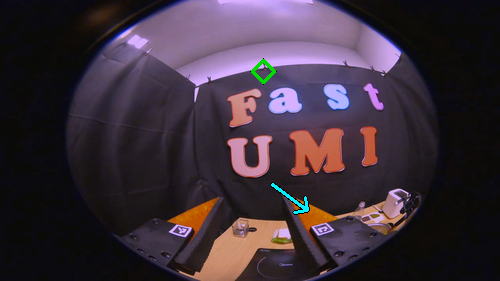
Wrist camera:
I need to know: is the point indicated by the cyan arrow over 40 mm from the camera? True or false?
True
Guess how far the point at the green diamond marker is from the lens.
Roughly 836 mm
